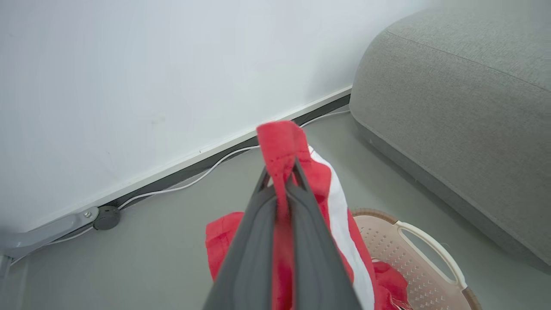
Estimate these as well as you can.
Looking through the camera, the point at x=49, y=30 is about 260 millimetres away.
Looking through the camera, the point at x=171, y=233 is about 442 millimetres away.
Looking through the camera, the point at x=135, y=158 is about 441 millimetres away.
Looking through the camera, the point at x=222, y=51 is about 402 millimetres away.
Looking through the camera, the point at x=137, y=145 is about 427 millimetres away.
Looking through the camera, the point at x=64, y=88 is about 306 millimetres away.
Going straight from the point at x=135, y=158 to the point at x=171, y=233 covers 178 millimetres.
In this image, the depth of the point at x=346, y=152 is roughly 561 millimetres.
